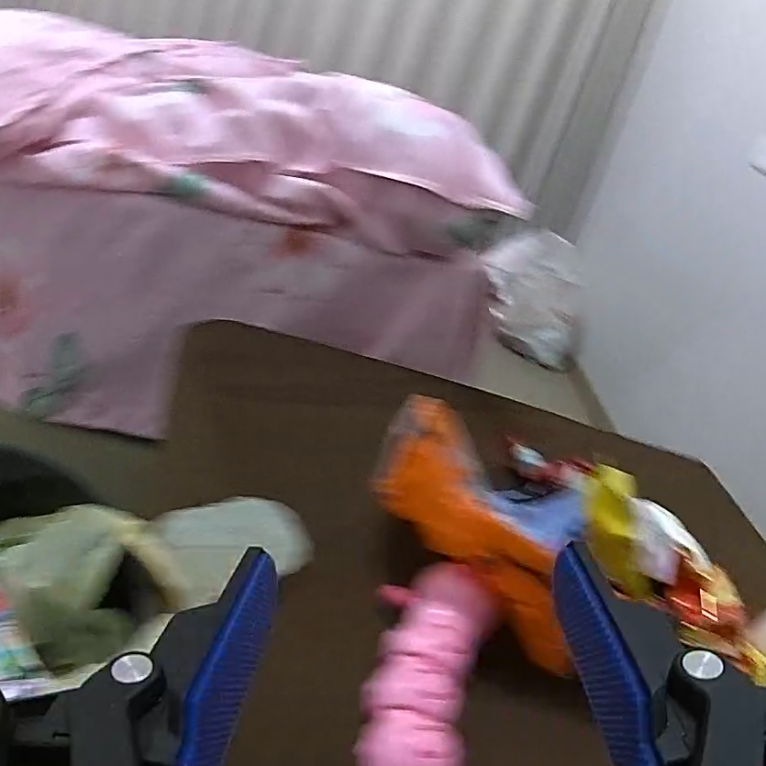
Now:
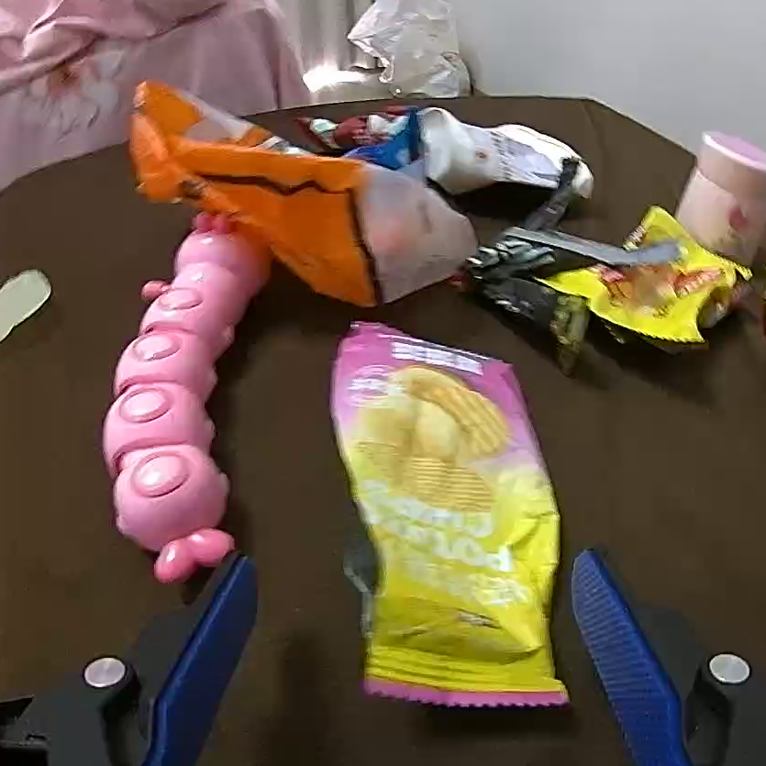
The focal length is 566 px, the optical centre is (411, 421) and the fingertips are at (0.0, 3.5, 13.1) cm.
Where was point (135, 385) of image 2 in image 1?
[414, 716]
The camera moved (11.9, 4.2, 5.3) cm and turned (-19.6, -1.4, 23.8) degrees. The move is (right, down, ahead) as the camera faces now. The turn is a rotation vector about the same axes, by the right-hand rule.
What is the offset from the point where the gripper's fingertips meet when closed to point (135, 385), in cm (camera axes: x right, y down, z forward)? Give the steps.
Same point in image 1: (414, 716)
Lens distortion: too large to triangulate
Depth by eye: about 15.8 cm
Right of the camera: about -8.4 cm
Down from the camera: about -1.1 cm
From the fingertips = (right, down, depth) - fingertips = (-8.4, -1.1, 15.8) - (0.0, 3.5, 13.1) = (-8.4, -4.6, 2.7) cm
Between the fingers? no
